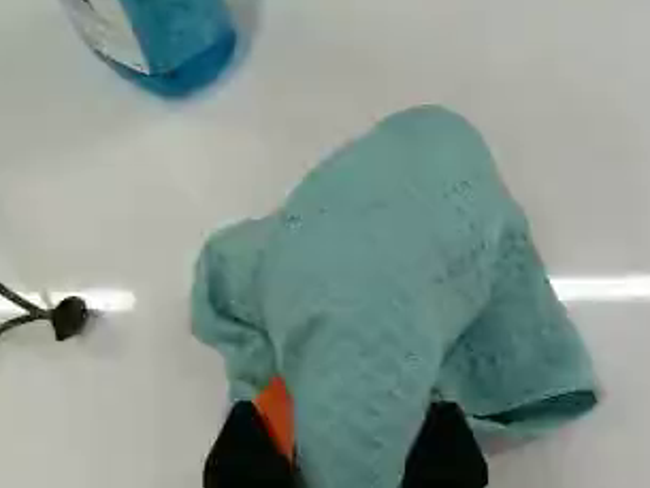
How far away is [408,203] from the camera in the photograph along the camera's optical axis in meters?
0.14

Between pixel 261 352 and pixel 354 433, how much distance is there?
52 mm

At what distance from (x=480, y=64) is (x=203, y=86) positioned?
0.479ft

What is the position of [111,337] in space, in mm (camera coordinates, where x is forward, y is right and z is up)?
(222, -93, -41)

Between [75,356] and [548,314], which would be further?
[75,356]

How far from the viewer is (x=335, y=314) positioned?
0.388 ft

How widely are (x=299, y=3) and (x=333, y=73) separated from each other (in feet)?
0.19

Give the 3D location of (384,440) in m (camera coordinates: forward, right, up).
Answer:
(0.107, 0.013, -0.043)

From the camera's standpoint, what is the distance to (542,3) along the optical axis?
29.6 cm

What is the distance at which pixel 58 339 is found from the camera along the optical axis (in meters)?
0.22

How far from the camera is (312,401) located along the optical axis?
112 millimetres

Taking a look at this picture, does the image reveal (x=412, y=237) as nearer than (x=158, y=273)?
Yes

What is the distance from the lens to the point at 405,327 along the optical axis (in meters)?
0.12

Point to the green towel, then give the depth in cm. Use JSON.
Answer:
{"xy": [384, 273], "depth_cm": 12.4}

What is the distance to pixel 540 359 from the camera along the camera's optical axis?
0.17 m

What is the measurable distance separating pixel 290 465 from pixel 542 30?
27.0 centimetres

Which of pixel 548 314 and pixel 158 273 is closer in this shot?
pixel 548 314

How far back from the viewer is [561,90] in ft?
0.88
